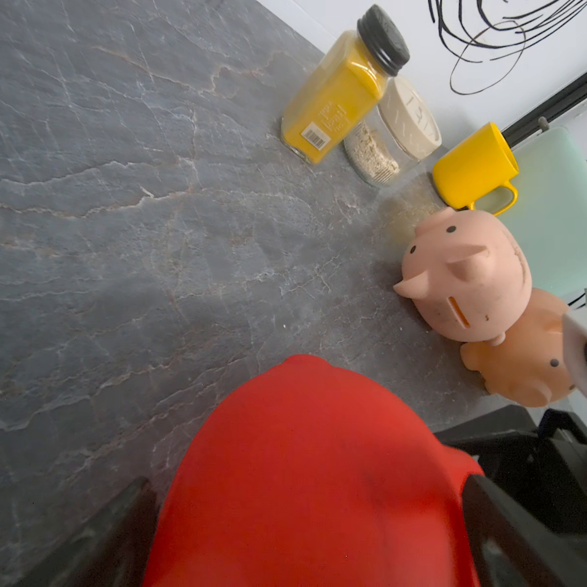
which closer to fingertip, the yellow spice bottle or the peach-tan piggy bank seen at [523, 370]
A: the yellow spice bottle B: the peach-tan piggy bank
A
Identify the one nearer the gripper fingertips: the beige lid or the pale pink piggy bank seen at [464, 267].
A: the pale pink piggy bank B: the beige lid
A
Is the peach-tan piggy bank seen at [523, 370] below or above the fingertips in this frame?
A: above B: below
A
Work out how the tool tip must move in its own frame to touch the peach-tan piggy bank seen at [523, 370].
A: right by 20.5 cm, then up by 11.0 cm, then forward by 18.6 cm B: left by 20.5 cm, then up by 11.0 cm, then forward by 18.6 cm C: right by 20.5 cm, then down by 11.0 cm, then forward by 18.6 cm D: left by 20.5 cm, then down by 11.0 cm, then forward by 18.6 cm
C
